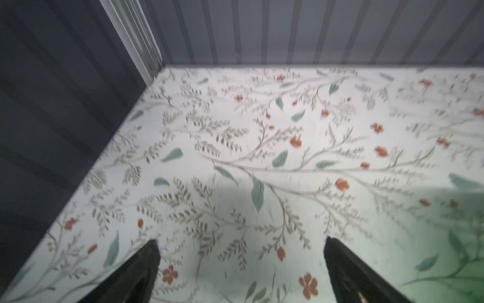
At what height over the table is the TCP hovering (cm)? 8.2 cm.
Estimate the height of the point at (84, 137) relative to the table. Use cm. 0.0 cm.
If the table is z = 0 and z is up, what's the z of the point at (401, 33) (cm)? 3.5 cm.
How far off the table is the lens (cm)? 18.8 cm.
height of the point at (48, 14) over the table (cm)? 12.9 cm.
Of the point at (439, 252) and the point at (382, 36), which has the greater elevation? The point at (382, 36).
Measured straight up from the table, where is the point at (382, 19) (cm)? 5.6 cm.
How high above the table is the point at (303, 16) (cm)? 6.6 cm.
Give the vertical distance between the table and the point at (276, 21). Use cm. 5.9 cm.
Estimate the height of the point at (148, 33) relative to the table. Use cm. 5.2 cm.
